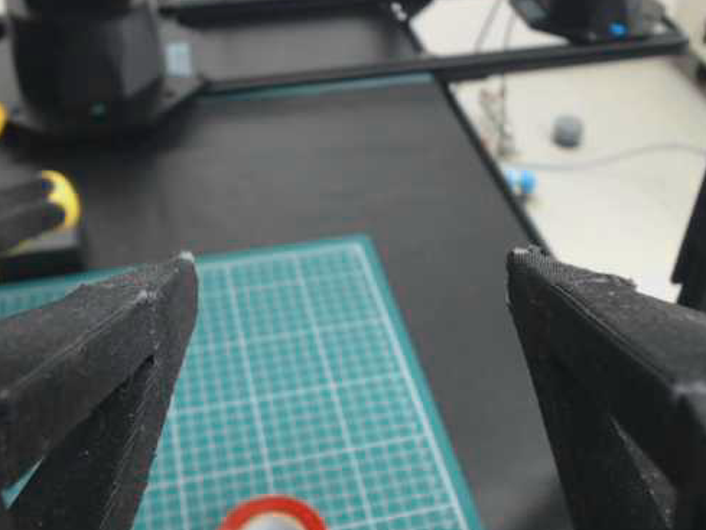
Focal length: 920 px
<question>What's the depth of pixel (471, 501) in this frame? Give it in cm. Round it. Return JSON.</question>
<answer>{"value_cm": 52}</answer>
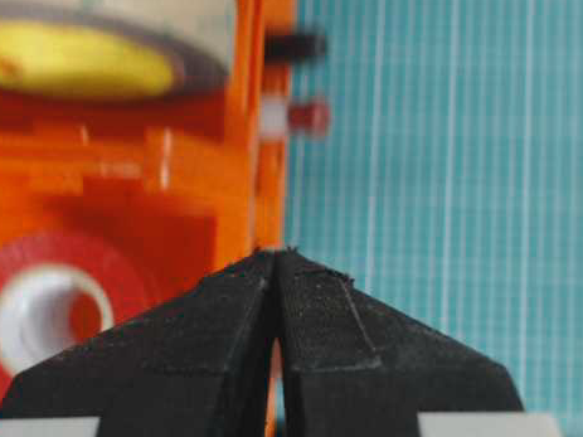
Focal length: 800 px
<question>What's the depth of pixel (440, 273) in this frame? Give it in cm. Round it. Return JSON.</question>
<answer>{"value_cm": 52}</answer>
